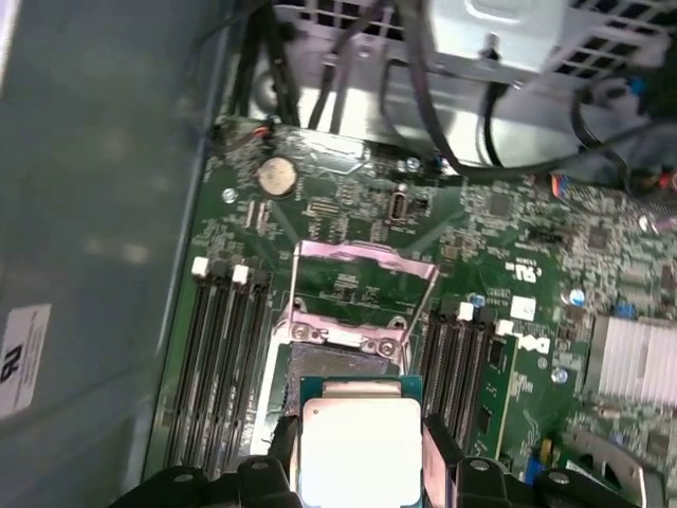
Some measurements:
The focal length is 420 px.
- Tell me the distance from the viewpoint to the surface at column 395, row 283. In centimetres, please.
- 23.0 centimetres or so.
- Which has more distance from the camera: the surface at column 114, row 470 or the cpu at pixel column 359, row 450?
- The farther one is the surface at column 114, row 470.
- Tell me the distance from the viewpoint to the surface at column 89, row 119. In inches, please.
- 4.9 inches.
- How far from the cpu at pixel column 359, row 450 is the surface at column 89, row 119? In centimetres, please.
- I'd say 13.8 centimetres.
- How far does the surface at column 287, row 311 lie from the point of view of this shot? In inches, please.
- The depth is 8.9 inches.
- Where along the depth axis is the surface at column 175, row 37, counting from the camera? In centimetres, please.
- The surface at column 175, row 37 sits about 17.1 centimetres away.
